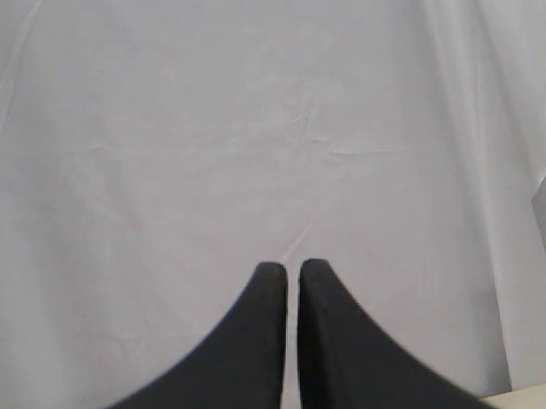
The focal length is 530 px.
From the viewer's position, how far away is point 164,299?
728 millimetres

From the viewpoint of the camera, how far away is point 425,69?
0.745 meters

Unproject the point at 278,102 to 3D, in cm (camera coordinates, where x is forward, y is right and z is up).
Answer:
(73.4, 0.8, 14.4)

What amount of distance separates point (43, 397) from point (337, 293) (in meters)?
0.742

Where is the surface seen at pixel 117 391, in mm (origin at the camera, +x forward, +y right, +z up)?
(730, -209, -250)

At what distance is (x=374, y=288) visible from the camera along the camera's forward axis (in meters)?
0.743

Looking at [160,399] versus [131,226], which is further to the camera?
[131,226]

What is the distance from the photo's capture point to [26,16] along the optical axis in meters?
0.717

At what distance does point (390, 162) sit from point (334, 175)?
8.1 centimetres

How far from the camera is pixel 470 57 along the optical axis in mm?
712

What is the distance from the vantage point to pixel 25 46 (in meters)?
0.718

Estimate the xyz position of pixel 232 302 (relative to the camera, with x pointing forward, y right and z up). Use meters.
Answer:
(0.735, -0.055, -0.134)

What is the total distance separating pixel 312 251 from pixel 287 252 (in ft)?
0.113

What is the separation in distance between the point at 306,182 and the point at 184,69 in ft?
0.762

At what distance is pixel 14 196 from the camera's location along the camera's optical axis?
718mm

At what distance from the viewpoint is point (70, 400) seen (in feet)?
2.388

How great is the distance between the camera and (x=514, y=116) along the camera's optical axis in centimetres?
71.8

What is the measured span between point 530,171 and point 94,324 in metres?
0.626

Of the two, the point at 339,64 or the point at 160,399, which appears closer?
the point at 160,399

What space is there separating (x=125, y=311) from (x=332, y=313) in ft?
2.232
